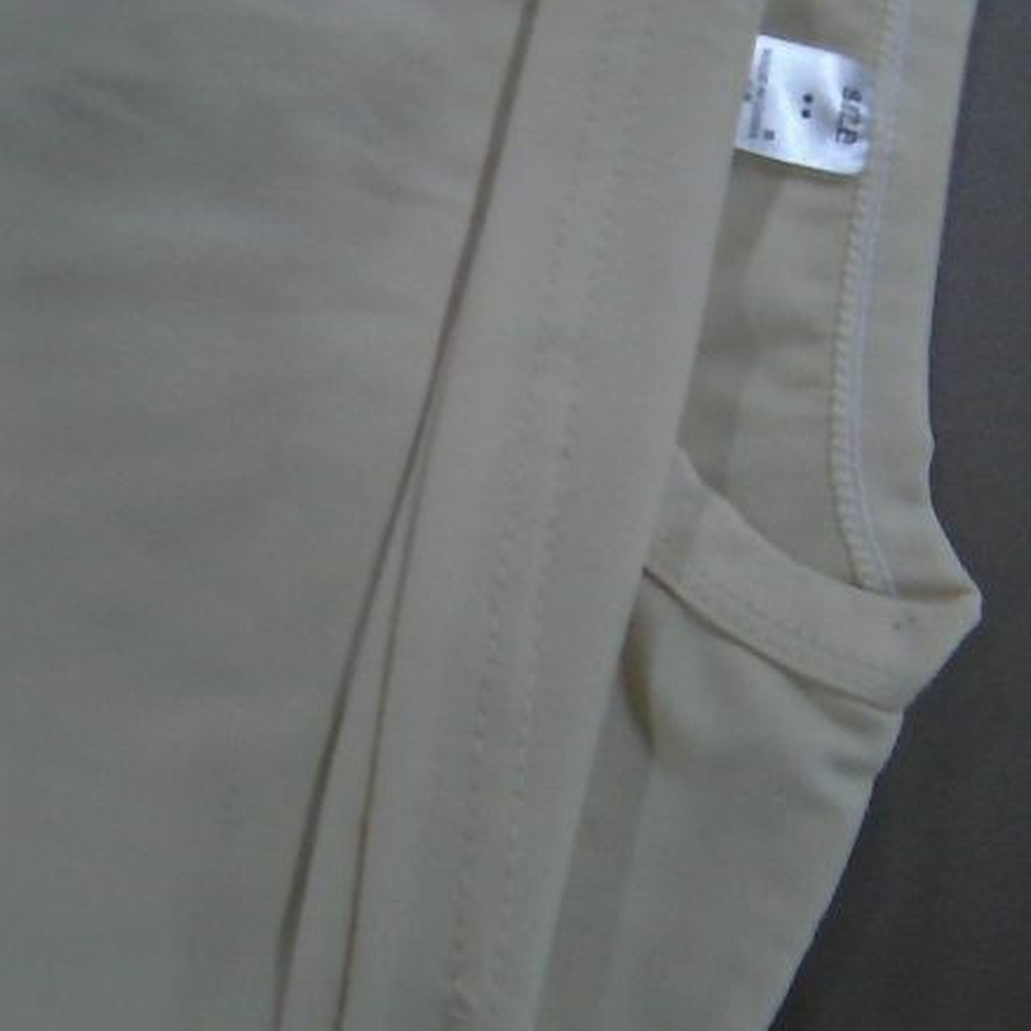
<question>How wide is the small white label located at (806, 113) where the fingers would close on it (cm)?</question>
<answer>Around 2.2 centimeters across.</answer>
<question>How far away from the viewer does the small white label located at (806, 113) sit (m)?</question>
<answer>Somewhere near 0.183 meters.</answer>
